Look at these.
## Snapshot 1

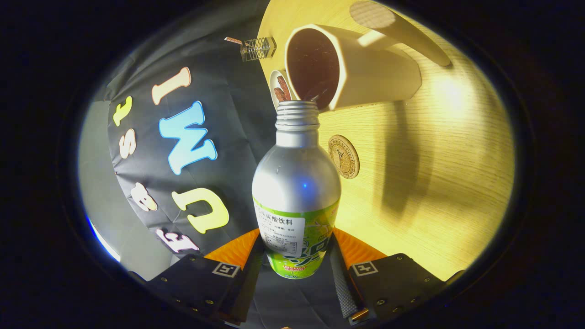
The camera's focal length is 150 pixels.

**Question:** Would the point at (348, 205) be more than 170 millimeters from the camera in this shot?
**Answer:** Yes

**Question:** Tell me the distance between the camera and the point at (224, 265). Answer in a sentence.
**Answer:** The range from the camera to the point at (224, 265) is 68 millimeters.

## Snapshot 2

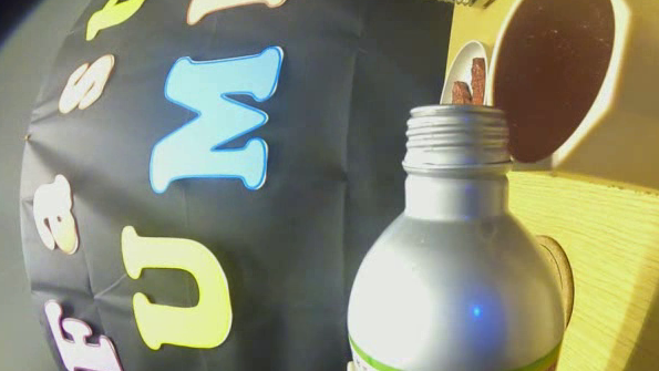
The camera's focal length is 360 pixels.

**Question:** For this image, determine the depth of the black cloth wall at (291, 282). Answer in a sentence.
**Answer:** Looking through the camera, the black cloth wall at (291, 282) is about 721 millimeters away.

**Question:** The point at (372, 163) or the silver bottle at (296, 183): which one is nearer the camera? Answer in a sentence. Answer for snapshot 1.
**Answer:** Comparing the point at (372, 163) with the silver bottle at (296, 183), the nearer to the camera is the silver bottle at (296, 183).

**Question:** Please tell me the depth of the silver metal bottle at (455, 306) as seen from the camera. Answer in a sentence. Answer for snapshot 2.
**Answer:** The camera is separated from the silver metal bottle at (455, 306) by 72 millimeters.

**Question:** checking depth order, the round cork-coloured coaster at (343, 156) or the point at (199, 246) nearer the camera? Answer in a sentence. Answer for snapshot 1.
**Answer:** Measured from the camera, the closer of the round cork-coloured coaster at (343, 156) and the point at (199, 246) is the round cork-coloured coaster at (343, 156).

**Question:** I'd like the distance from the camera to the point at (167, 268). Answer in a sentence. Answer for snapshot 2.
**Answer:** The distance from the camera to the point at (167, 268) is 758 millimeters.

